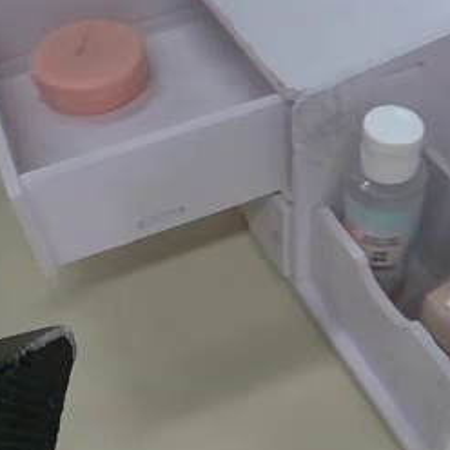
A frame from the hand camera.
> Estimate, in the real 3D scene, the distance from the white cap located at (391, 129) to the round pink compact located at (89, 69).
5.7 in.
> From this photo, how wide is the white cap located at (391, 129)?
0.8 in.
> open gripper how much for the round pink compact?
2.0 in.
